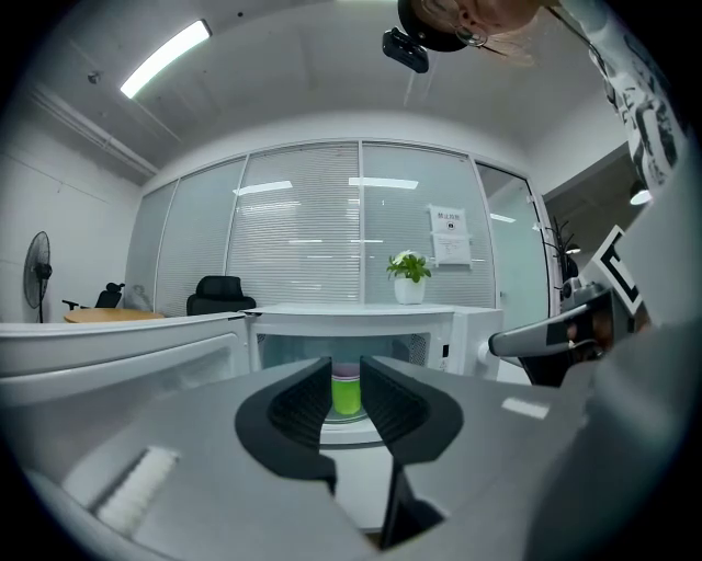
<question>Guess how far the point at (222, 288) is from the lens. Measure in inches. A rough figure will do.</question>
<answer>Estimated at 38 inches.</answer>
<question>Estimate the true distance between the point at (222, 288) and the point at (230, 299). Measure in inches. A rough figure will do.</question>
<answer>Roughly 4 inches.</answer>
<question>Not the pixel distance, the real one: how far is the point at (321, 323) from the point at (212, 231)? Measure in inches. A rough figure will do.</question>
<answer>61 inches</answer>
